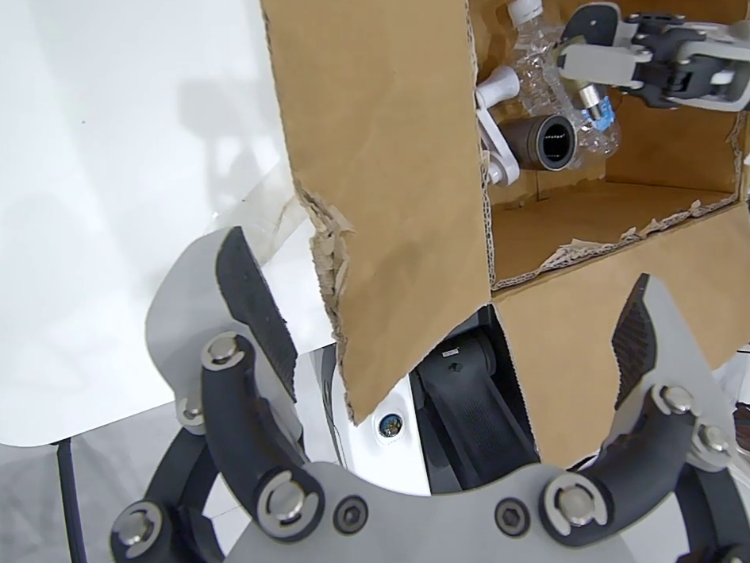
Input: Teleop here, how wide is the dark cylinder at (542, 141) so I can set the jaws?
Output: 5.7 cm
